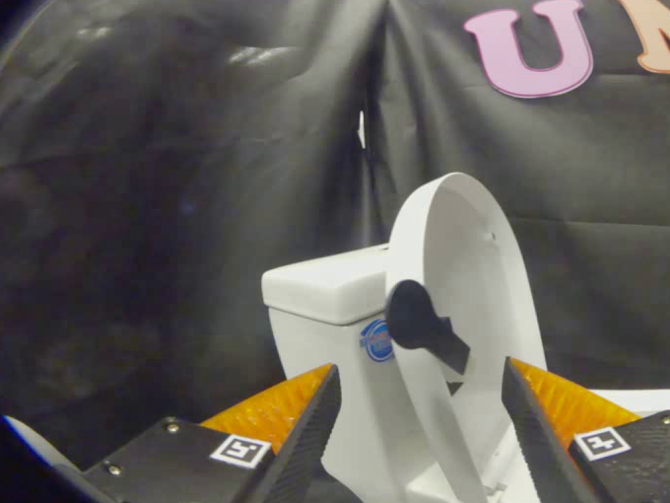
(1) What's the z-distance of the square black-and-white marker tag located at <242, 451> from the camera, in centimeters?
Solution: 7.6 cm
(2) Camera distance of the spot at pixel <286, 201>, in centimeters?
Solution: 62.0 cm
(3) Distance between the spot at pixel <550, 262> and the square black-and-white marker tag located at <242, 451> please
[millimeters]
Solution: 744 mm
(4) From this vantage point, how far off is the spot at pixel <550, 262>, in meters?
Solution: 0.613 m
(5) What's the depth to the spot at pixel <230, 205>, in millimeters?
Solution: 583 mm
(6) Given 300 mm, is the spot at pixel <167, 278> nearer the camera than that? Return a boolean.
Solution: false
